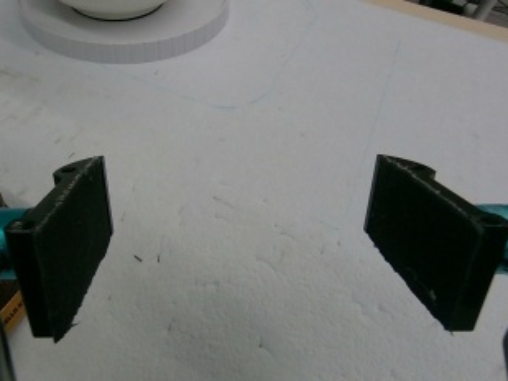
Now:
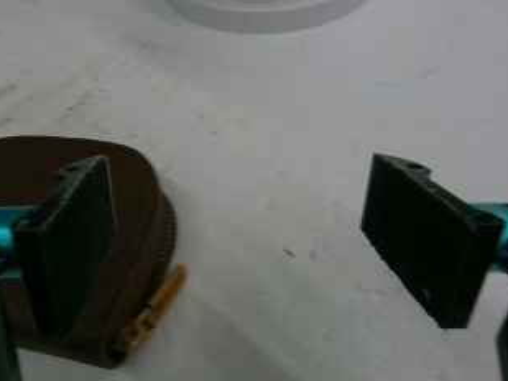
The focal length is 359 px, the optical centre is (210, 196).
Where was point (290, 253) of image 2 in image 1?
[139, 259]
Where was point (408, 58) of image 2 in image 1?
[244, 86]
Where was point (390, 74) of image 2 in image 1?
[229, 99]
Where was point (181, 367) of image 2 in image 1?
[31, 380]
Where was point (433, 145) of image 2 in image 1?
[261, 157]
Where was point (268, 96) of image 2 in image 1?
[124, 119]
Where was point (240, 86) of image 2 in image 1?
[98, 111]
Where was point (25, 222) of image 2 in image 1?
on the gripper
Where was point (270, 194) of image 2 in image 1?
[122, 208]
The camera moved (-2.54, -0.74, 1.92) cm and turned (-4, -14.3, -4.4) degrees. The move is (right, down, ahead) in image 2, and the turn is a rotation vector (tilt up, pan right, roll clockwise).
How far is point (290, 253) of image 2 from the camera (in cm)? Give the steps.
Same point in image 1: (139, 259)
Lens distortion: small
Corrected for the turn = (139, 259) rotated by (4, 14.3, 4.4) degrees = (226, 230)
Parallax in x = 226 − 290 = -64 px
Pixels from centre = 226 − 210 = 16 px
Depth = (focal length × move right − pixels from centre × move ahead) ÷ parallax = (359 × (-2.54) − 16 × 1.92) ÷ (-64) = (-911.86 − 30.72) ÷ (-64) = -942.58 ÷ (-64) = 14.7 cm
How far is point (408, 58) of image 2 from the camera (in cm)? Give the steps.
Same point in image 1: (244, 86)
Lens distortion: small
Corrected for the turn = (244, 86) rotated by (4, 14.3, 4.4) degrees = (351, 57)
Parallax in x = 351 − 408 = -57 px
Pixels from centre = 351 − 210 = 141 px
Depth = (focal length × move right − pixels from centre × move ahead) ÷ parallax = (359 × (-2.54) − 141 × 1.92) ÷ (-57) = (-911.86 − 270.72) ÷ (-57) = -1182.58 ÷ (-57) = 20.7 cm
